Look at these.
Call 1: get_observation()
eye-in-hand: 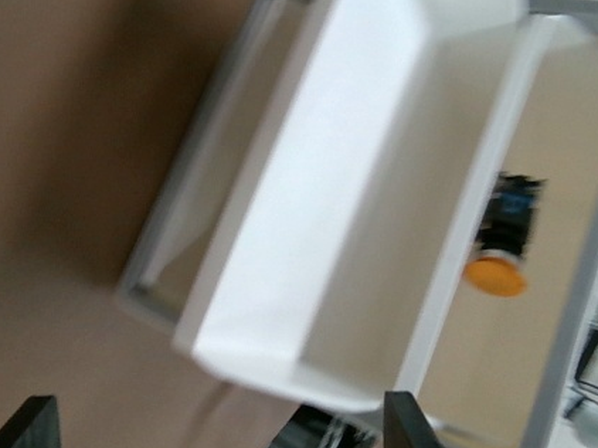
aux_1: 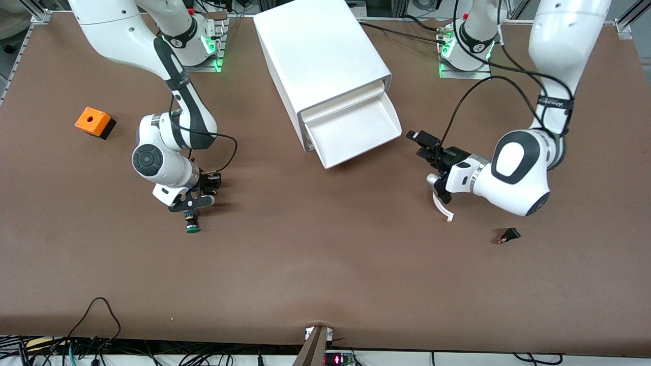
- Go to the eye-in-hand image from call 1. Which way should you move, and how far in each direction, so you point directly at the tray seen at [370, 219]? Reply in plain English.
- The end effector points straight at the tray seen at [370, 219] after shifting 8.2 cm right and 3.1 cm up.
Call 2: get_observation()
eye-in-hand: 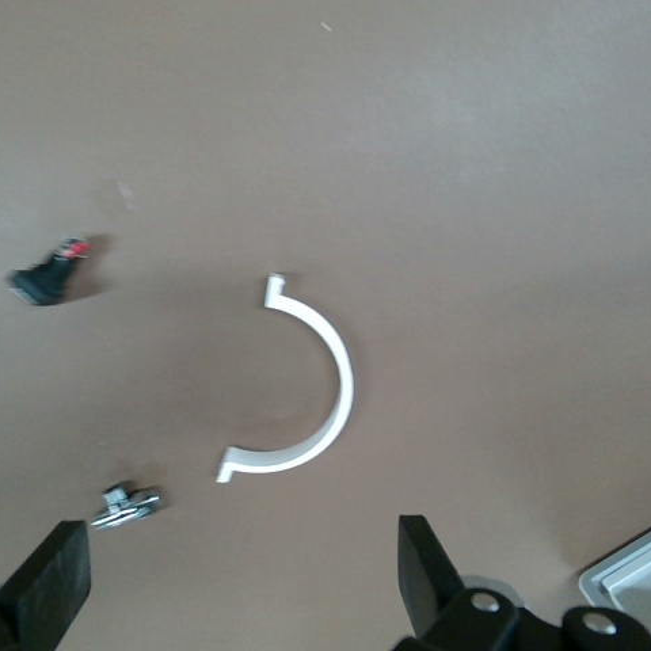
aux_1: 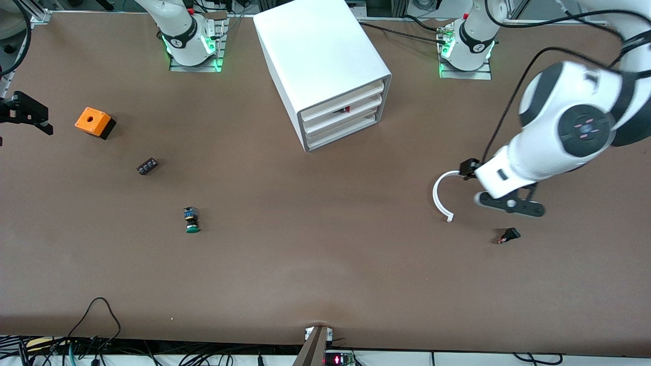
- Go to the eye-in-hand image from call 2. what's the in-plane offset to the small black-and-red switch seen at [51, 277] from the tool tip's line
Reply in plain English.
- Getting the TCP in line with the small black-and-red switch seen at [51, 277] takes 17.5 cm left and 8.3 cm up.
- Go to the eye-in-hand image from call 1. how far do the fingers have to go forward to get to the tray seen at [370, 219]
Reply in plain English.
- Depth-wise, along the approach, the tray seen at [370, 219] lies in front of the fingers by 19.6 cm.
